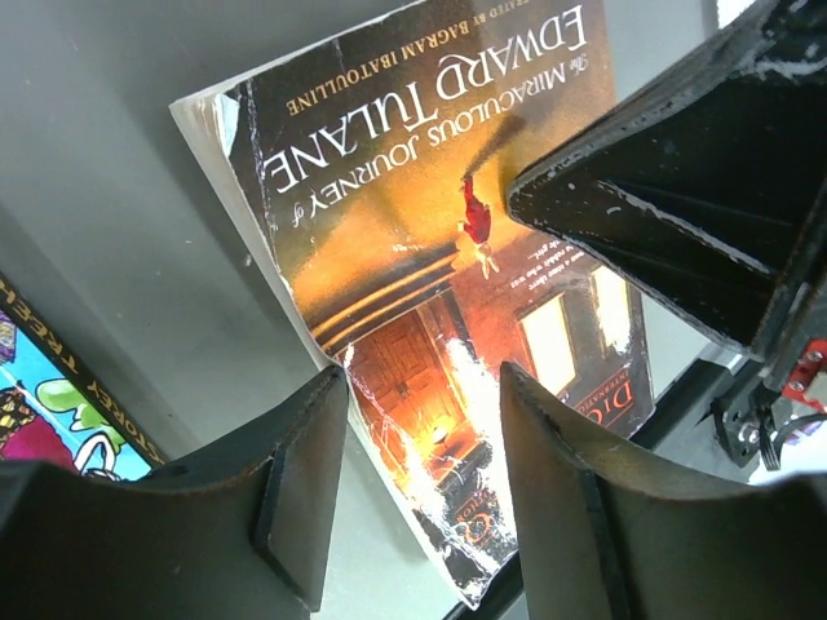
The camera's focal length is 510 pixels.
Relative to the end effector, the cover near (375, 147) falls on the left.
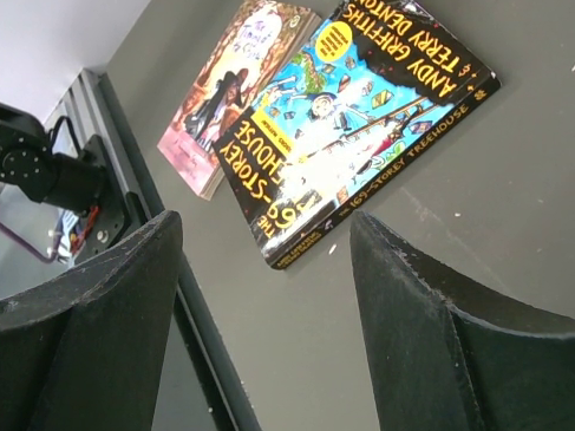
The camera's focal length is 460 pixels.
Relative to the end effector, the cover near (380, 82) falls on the right.
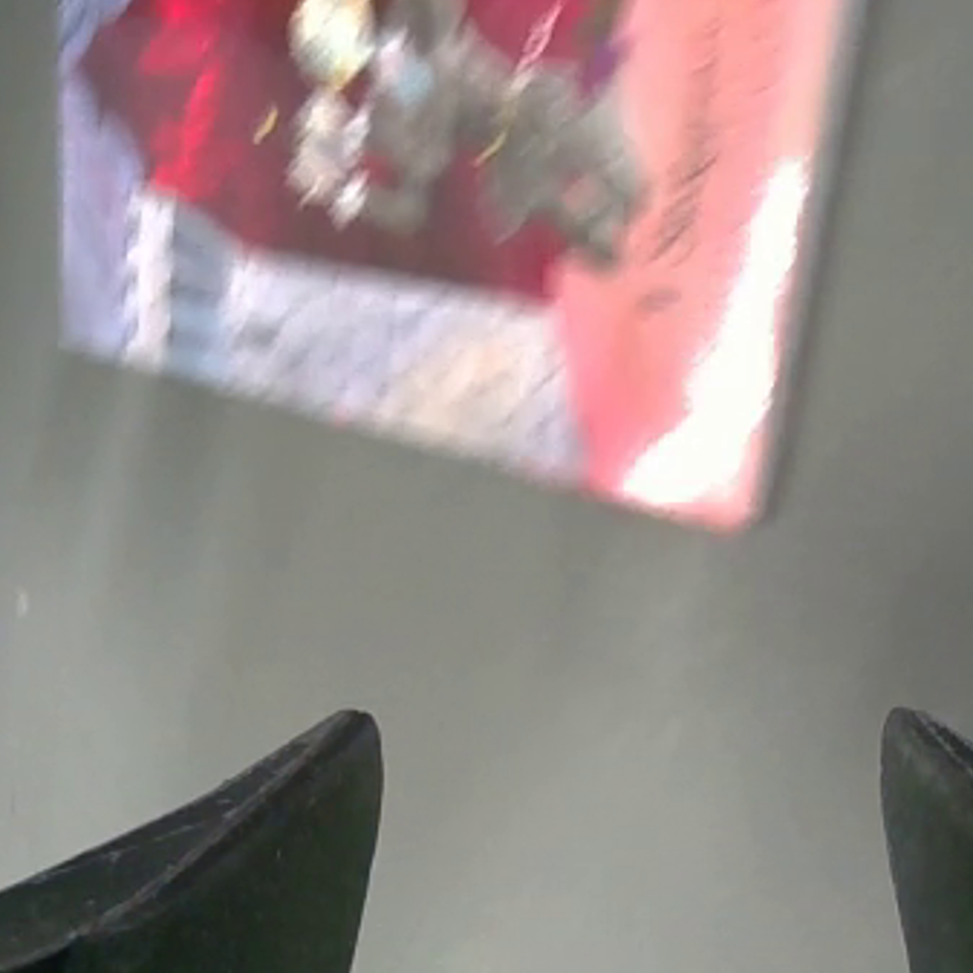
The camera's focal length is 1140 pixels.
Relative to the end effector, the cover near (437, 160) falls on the left.
